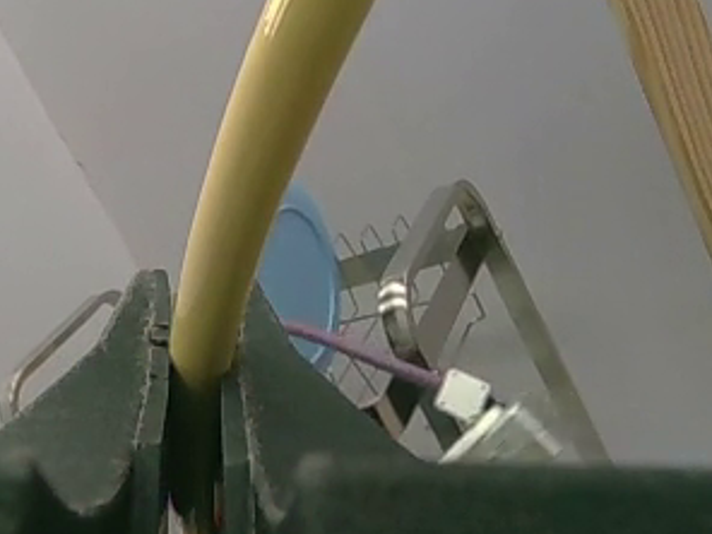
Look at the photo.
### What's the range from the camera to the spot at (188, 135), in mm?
Approximately 969 mm.

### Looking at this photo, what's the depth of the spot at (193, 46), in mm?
Approximately 906 mm.

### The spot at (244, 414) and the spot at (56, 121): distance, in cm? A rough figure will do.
Approximately 103 cm.

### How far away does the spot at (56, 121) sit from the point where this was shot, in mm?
Approximately 1045 mm.

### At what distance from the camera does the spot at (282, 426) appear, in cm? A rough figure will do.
Approximately 9 cm.

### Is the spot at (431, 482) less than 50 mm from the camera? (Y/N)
Y.

